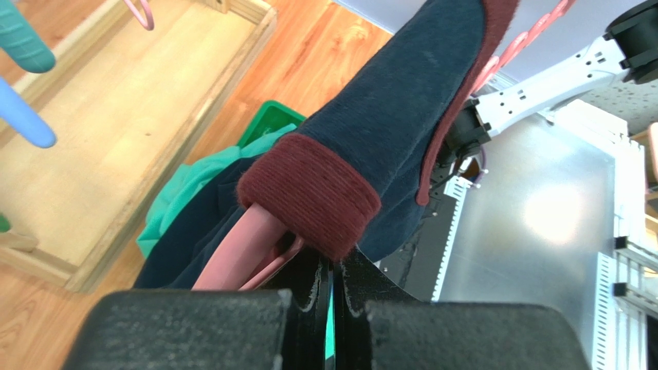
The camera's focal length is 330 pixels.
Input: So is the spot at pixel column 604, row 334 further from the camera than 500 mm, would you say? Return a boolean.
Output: true
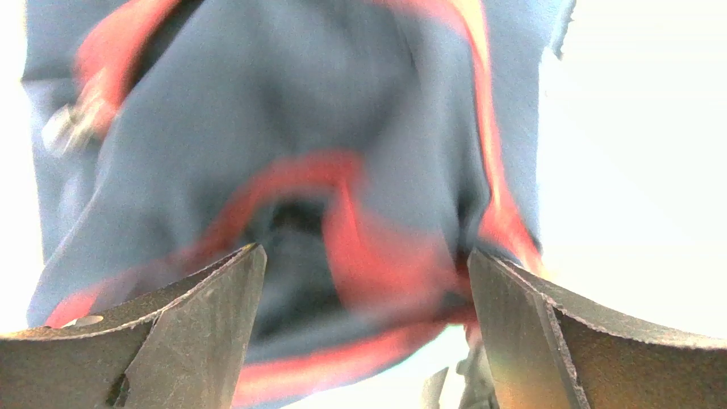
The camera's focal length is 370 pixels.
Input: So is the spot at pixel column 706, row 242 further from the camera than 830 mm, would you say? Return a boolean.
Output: false
